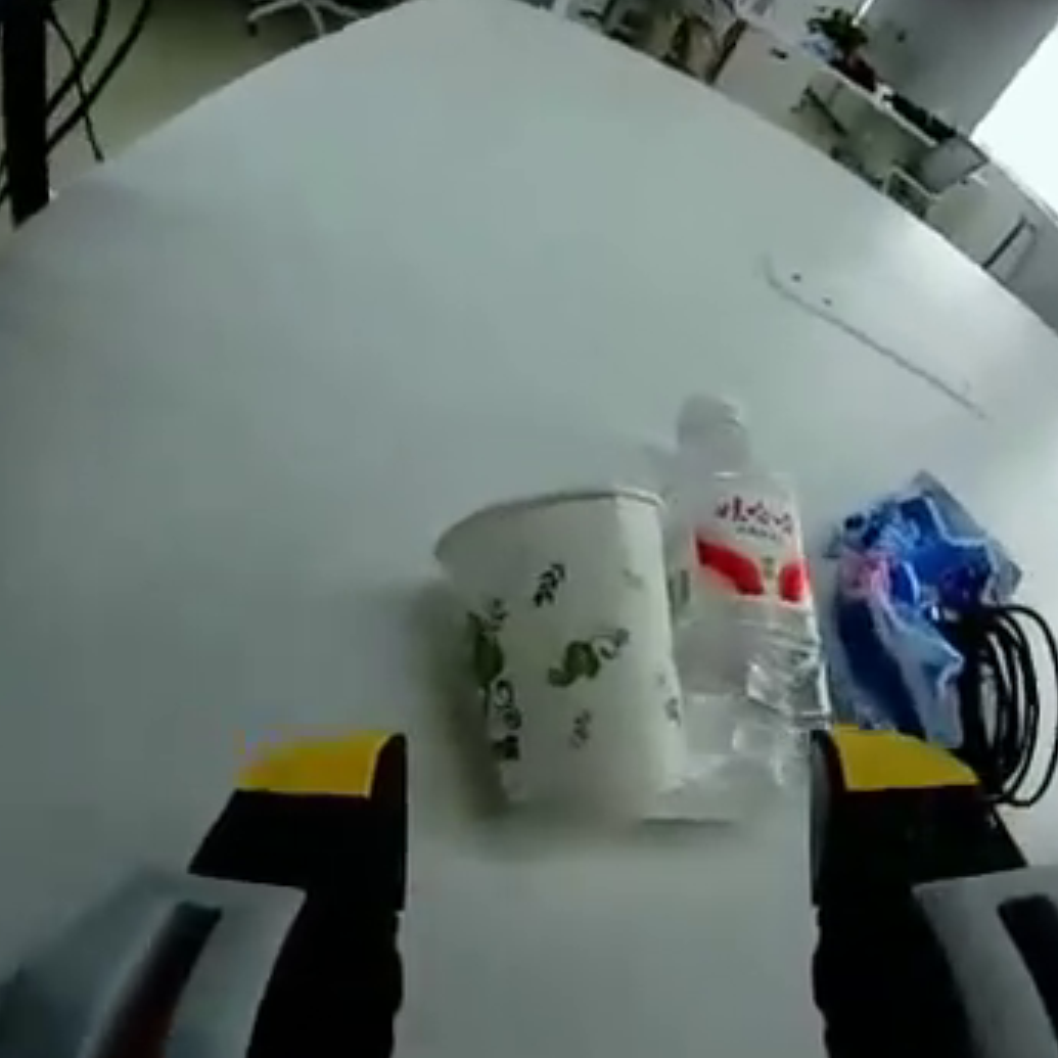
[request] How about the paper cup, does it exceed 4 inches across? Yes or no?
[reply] No.
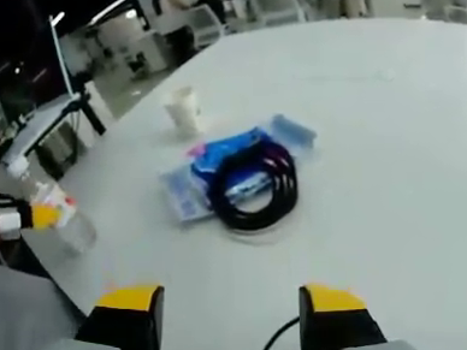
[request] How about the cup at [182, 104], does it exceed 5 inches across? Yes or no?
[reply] No.
